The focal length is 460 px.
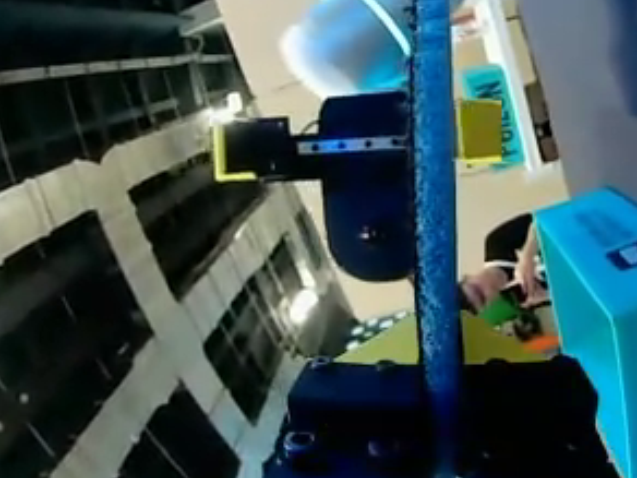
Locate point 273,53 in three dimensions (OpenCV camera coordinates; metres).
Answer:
(-0.253, -0.899, 2.169)

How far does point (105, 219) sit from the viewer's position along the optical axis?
5.085 m

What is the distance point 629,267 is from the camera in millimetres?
417

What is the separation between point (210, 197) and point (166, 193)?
79.3 centimetres

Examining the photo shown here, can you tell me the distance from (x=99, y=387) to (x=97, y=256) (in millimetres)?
1462

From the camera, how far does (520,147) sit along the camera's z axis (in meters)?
1.654

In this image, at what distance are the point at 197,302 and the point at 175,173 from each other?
1725 mm

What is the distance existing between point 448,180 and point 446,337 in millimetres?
28

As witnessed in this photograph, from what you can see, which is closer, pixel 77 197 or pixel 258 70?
pixel 258 70

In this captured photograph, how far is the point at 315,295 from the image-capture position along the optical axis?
747.4cm

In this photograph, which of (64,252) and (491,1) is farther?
(64,252)

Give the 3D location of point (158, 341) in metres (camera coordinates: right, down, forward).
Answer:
(-2.049, 1.335, 5.491)

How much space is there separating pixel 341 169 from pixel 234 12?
2.129 meters

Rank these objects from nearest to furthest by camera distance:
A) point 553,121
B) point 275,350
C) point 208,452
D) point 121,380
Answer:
1. point 553,121
2. point 121,380
3. point 208,452
4. point 275,350

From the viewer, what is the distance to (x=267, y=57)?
7.183 ft

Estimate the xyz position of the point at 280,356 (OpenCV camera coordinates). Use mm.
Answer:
(-696, 1948, 7501)

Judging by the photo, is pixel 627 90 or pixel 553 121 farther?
pixel 553 121

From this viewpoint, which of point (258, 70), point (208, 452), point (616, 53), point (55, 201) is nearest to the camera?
point (616, 53)

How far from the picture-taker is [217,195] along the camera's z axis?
6.712 m

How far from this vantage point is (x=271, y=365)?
7.291 meters

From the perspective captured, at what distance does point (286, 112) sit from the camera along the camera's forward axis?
2361mm

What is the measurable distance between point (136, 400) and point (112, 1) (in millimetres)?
4800

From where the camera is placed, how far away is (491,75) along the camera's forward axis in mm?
1616
